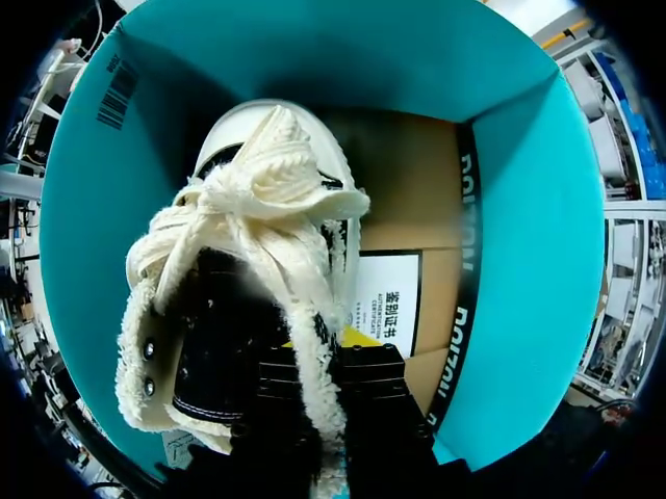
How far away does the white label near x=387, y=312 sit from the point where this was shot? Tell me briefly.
Somewhere near 7.8 inches.

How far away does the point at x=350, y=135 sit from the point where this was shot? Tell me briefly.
Somewhere near 7.2 inches.

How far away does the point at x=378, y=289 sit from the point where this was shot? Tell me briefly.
Somewhere near 7.7 inches.

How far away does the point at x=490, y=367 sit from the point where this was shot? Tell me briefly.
Somewhere near 5.5 inches.

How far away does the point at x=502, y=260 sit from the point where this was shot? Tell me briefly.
Somewhere near 5.7 inches.

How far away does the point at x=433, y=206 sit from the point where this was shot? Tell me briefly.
Somewhere near 7.6 inches.

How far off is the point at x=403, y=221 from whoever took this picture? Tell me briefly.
Roughly 7.6 inches from the viewpoint.

